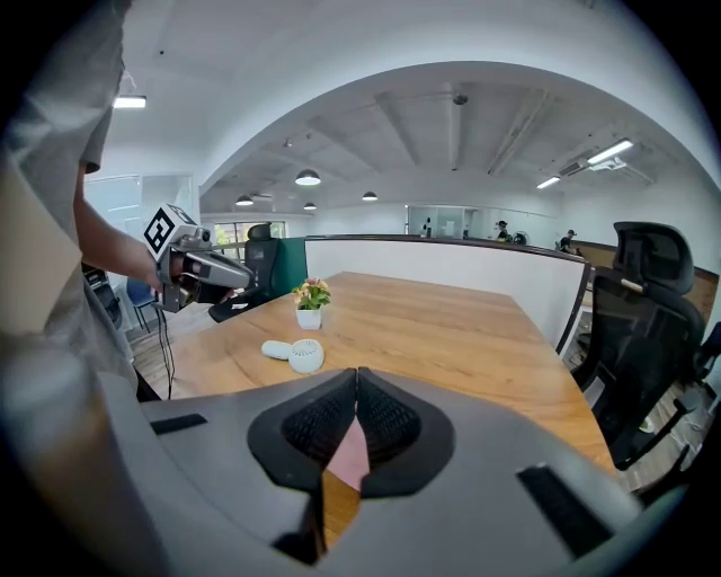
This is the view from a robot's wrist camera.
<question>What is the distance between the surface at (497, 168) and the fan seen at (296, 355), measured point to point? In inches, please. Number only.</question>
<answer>248.3</answer>
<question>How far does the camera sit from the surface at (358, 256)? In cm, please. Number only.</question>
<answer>108.8</answer>
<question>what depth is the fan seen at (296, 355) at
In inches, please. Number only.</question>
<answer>12.4</answer>
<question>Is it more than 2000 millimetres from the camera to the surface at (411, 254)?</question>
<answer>No.</answer>
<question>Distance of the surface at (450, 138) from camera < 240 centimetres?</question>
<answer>No.</answer>
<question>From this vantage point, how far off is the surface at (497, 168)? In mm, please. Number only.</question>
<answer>3530</answer>
